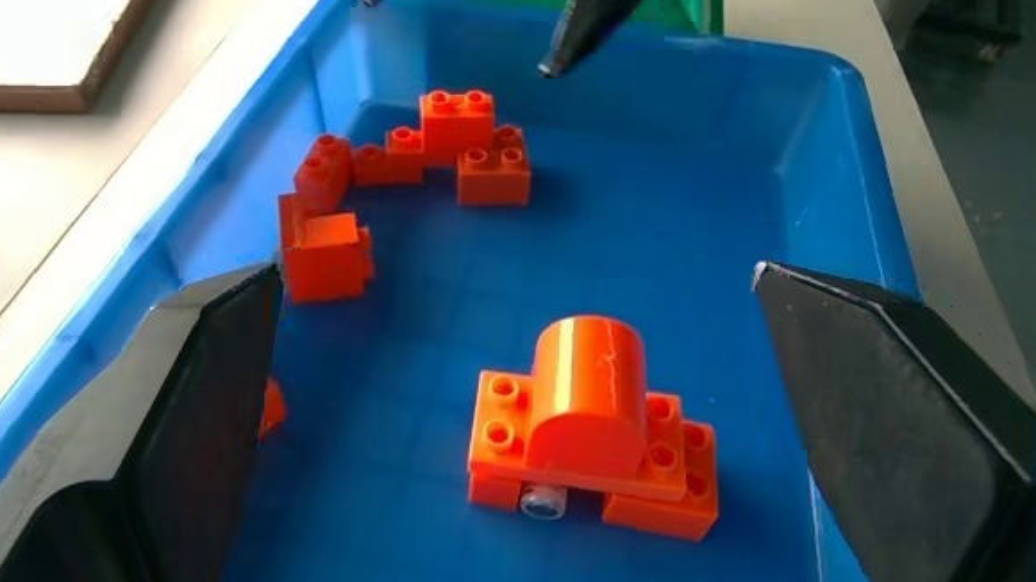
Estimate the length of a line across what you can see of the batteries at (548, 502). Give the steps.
True size ≈ 1.3 cm
Edge pixels: (521, 499), (565, 505)
Size in the image = √((565 − 521)² + (505 − 499)²) = 44 px
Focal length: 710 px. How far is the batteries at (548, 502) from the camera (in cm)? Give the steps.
Depth = focal length × true size / size in the image = 710 × 1.3 / 44 = 21.0 cm
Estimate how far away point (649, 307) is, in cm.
26.5
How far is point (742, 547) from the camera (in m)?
0.20
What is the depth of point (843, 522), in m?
0.08
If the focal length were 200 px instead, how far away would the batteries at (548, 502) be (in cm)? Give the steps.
Depth = focal length × true size / size in the image = 200 × 1.3 / 44 = 5.9 cm
